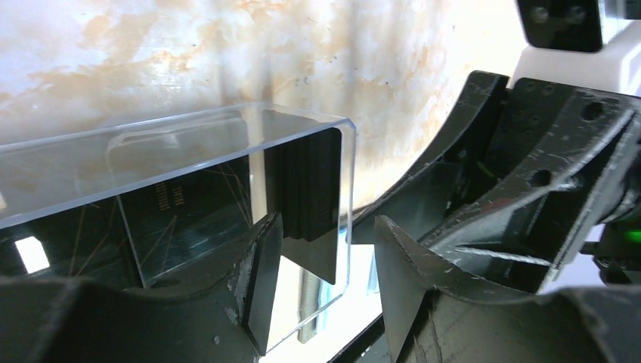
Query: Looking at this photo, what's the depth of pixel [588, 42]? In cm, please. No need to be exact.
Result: Looks like 15 cm.
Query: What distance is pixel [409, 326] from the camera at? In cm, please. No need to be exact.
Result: Around 8 cm.
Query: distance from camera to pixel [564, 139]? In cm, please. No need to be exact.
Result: 14 cm.
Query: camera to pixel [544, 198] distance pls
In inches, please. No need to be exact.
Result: I'd say 6 in.
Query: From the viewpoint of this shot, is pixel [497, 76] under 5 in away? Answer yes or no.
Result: No.
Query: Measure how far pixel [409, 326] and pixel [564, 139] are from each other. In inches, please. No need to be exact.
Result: Close to 4 in.
